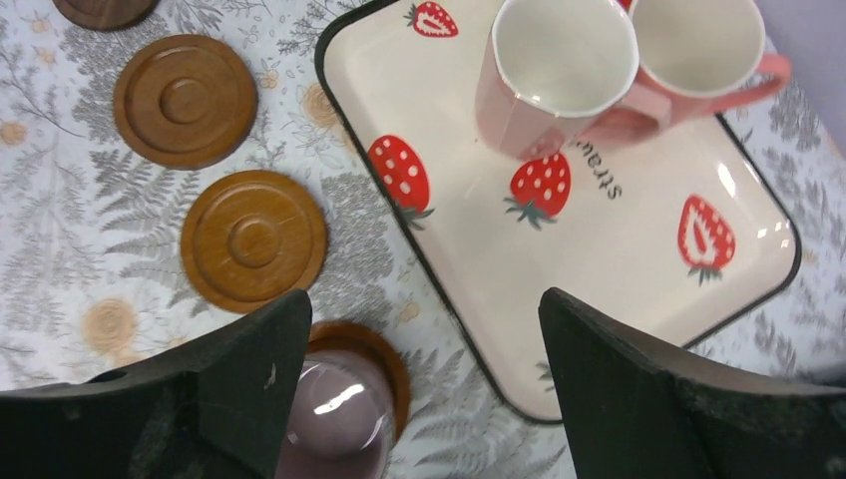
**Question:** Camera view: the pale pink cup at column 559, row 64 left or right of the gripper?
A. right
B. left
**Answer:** A. right

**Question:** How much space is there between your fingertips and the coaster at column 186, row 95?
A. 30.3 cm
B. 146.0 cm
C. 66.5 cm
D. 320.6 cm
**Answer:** A. 30.3 cm

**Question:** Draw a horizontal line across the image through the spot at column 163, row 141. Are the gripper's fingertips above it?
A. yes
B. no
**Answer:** B. no

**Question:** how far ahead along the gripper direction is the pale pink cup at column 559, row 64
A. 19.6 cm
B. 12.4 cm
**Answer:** A. 19.6 cm

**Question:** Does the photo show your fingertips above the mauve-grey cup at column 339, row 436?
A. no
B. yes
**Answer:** B. yes

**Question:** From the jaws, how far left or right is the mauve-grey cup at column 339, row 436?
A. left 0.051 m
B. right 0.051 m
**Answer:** A. left 0.051 m

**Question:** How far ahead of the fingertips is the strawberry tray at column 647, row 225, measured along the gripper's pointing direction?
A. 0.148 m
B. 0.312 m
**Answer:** A. 0.148 m

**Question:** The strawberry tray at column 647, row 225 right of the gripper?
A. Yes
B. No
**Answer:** A. Yes

